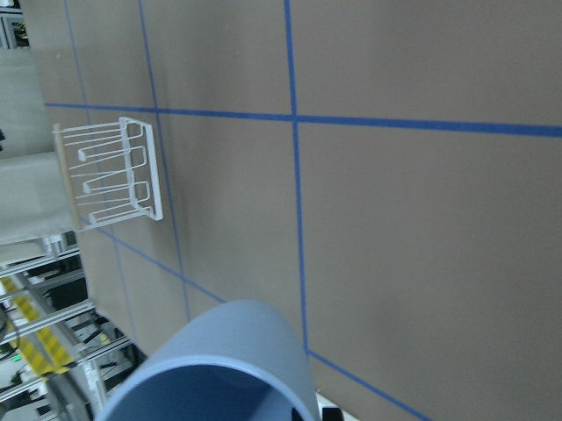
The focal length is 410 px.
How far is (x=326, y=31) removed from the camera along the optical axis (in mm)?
499

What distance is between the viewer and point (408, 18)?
42.1 cm

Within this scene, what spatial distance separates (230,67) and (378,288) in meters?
0.408

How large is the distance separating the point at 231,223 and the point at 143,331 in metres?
0.749

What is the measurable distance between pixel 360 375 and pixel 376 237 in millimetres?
236

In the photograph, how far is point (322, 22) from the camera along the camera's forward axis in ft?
1.635

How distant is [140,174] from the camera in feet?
3.293

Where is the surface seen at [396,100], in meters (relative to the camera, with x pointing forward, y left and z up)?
(0.455, -0.129, 0.122)

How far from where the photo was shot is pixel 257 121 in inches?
25.01

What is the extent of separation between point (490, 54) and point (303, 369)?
348 millimetres

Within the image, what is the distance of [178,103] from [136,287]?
0.683 meters

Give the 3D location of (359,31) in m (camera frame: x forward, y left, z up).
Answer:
(0.466, -0.090, 0.205)

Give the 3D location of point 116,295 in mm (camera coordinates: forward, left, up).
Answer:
(1418, 577, -302)

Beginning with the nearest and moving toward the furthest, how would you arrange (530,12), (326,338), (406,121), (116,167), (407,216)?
(530,12) < (406,121) < (407,216) < (326,338) < (116,167)

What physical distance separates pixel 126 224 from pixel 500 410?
3.299 feet

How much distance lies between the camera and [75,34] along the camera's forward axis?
1060 millimetres

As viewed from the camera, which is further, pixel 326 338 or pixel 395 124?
pixel 326 338

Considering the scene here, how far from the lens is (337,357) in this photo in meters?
0.644

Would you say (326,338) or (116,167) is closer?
(326,338)

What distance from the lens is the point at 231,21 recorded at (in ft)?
2.025

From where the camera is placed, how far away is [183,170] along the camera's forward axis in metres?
0.842

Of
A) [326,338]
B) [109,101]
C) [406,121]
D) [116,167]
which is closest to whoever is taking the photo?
[406,121]
